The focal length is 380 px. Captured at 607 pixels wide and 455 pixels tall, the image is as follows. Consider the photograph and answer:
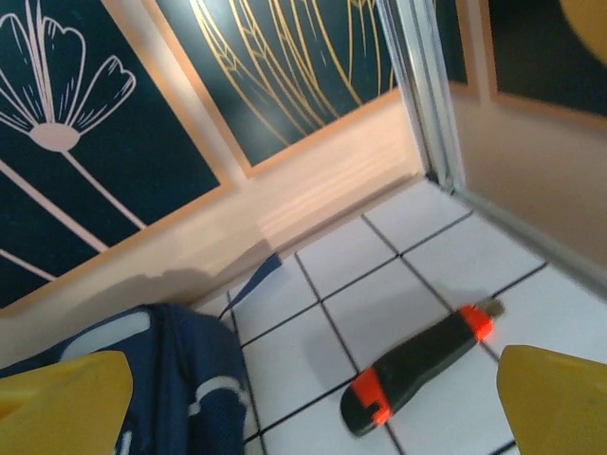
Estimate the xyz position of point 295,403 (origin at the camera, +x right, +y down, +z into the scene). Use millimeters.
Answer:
(-7, 152, 331)

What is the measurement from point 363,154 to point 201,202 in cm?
21.8

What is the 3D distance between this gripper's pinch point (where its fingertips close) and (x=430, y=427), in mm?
230

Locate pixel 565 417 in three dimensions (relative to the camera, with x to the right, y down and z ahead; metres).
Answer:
(0.049, 0.035, 0.069)

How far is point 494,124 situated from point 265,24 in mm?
264

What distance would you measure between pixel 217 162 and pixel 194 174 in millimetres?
31

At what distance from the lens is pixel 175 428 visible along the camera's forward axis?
299mm

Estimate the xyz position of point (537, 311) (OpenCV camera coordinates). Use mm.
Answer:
(192, 66, 305)

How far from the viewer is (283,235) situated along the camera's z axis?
0.514 m

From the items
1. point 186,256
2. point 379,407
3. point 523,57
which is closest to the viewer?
point 379,407

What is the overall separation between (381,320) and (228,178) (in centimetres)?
24.5

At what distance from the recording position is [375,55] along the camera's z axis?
0.439 m

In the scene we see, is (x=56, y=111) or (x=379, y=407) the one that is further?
(x=56, y=111)

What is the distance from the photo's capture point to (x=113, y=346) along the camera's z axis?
1.226 ft

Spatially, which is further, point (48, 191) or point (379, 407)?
point (48, 191)

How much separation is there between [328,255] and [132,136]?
25.9 centimetres

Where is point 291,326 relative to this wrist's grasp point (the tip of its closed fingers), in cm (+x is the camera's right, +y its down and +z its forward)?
(-1.4, 6.7, 30.5)

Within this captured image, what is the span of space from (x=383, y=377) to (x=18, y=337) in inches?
18.32

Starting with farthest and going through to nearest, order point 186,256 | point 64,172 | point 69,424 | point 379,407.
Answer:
point 186,256 > point 64,172 > point 379,407 > point 69,424

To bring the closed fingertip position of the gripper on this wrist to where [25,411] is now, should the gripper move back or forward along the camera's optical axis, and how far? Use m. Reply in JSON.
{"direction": "back", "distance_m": 0.028}

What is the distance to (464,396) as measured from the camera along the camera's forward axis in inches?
10.99

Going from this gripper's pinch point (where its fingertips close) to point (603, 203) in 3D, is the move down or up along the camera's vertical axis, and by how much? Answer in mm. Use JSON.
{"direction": "up", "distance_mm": 58}

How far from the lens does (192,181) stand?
0.446 m

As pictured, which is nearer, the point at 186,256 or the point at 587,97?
the point at 587,97

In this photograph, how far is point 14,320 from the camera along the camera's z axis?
18.21 inches

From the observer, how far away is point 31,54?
344 mm

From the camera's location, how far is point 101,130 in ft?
1.283
